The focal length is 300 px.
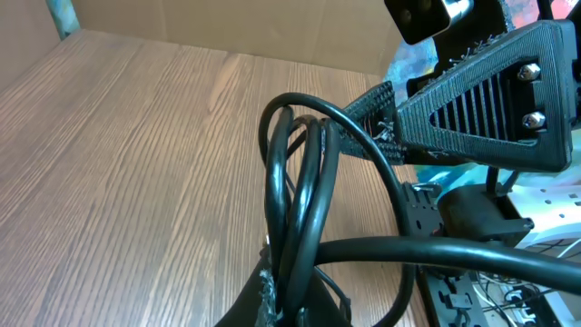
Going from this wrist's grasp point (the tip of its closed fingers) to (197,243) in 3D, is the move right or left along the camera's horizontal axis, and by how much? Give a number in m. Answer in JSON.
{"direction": "left", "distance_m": 0.132}

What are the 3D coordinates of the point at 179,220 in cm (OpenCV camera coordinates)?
(-16.6, 8.4, 43.7)

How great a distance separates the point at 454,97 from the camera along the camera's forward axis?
0.127 meters

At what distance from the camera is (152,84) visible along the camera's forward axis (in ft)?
2.089

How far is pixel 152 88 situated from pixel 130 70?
86mm

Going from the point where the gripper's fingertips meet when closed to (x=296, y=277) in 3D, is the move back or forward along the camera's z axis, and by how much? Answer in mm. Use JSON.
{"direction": "back", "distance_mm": 23}

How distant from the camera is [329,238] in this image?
1.508 ft

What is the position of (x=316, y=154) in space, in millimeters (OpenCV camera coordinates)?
(7, -3, 88)

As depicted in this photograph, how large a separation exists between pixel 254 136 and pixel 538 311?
5.108ft

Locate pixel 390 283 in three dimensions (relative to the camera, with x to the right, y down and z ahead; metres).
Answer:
(0.144, 0.174, 0.427)

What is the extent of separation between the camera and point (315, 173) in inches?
3.32

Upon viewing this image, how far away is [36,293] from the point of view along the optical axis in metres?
0.344

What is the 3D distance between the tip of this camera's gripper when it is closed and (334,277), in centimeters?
35.4

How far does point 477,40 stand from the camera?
18.3cm

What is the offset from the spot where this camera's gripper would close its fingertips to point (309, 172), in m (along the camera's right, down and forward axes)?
(0.006, -0.031, -0.011)

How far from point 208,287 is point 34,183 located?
30.8 cm

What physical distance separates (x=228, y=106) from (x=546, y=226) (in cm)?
55.1

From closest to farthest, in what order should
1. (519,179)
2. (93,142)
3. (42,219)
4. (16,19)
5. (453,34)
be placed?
1. (453,34)
2. (519,179)
3. (42,219)
4. (93,142)
5. (16,19)

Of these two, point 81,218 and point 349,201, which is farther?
point 349,201

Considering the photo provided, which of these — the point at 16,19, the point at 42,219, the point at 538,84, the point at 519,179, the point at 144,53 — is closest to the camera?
the point at 538,84

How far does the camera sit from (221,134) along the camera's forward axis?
1.872 ft

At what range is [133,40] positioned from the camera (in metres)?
0.743

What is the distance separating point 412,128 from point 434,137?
0.036ft

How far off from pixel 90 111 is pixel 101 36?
29.3cm

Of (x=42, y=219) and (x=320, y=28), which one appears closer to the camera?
(x=42, y=219)

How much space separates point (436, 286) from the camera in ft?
1.318
